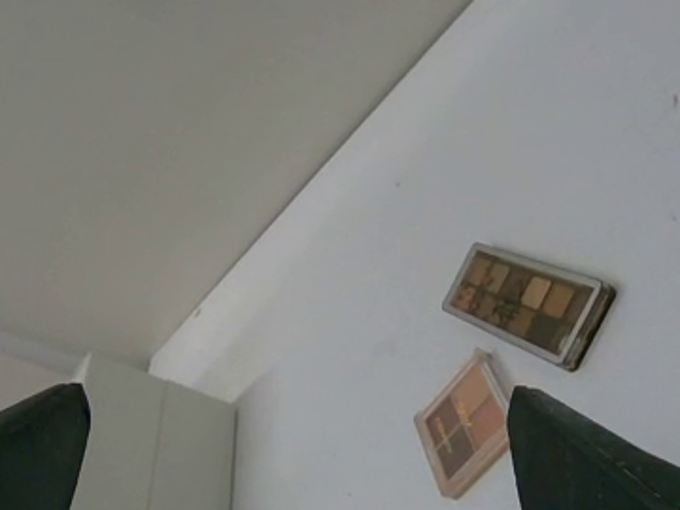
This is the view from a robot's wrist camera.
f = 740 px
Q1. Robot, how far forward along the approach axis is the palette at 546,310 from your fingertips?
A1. roughly 19.6 cm

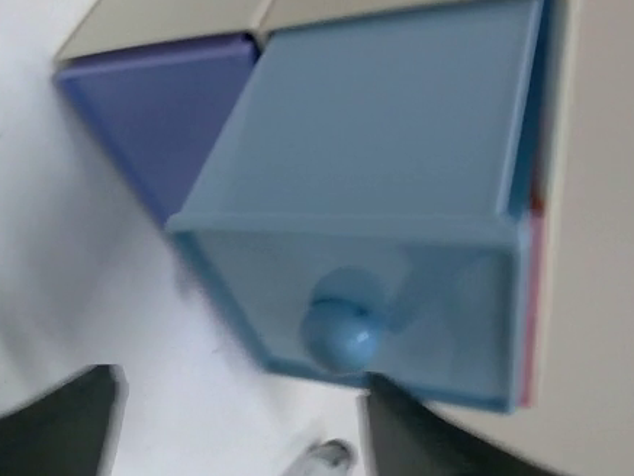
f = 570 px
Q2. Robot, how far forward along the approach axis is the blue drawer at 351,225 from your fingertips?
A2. roughly 0.6 cm

